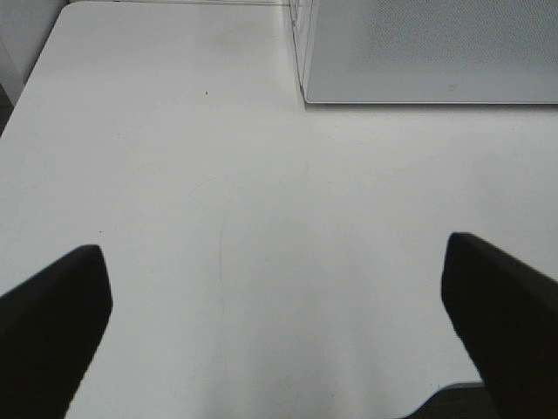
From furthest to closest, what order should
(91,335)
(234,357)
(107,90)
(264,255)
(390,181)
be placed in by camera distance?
(107,90)
(390,181)
(264,255)
(234,357)
(91,335)

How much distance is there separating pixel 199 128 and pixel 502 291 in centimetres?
45.3

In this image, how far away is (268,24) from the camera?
65.8cm

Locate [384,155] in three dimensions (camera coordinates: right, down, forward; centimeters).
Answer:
(12.4, -4.0, 50.0)

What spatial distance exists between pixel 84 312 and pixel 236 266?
29.9 centimetres

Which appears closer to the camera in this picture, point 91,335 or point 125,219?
point 91,335

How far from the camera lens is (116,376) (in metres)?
0.339

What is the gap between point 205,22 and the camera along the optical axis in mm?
654

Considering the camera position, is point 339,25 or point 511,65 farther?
point 511,65

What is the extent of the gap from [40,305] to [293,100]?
0.488 meters

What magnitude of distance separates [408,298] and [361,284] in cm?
4.3

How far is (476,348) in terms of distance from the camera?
0.356 feet

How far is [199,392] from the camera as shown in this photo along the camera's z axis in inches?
13.19

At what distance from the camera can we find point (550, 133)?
53.7 cm

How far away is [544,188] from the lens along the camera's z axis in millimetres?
480

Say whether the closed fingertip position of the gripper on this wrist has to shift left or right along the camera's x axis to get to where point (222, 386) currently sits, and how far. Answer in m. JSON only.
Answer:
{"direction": "left", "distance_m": 0.043}

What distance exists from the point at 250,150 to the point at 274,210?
0.089m

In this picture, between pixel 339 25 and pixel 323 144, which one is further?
pixel 323 144

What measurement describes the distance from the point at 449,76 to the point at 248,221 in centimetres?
29.2

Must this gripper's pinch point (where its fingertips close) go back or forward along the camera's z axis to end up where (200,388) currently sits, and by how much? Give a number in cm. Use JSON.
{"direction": "forward", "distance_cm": 21.6}

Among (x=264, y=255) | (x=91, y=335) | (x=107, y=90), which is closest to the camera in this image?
(x=91, y=335)

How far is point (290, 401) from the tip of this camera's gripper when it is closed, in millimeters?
251

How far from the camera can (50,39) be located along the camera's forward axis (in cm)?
60.8

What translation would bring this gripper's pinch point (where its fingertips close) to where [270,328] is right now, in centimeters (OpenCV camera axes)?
(-0.6, 8.6, 24.7)

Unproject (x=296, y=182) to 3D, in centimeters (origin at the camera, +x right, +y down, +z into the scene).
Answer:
(2.1, -0.8, 46.9)

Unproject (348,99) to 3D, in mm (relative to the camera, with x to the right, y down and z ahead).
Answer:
(87, -112, 528)

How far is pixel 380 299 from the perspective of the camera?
0.390 meters
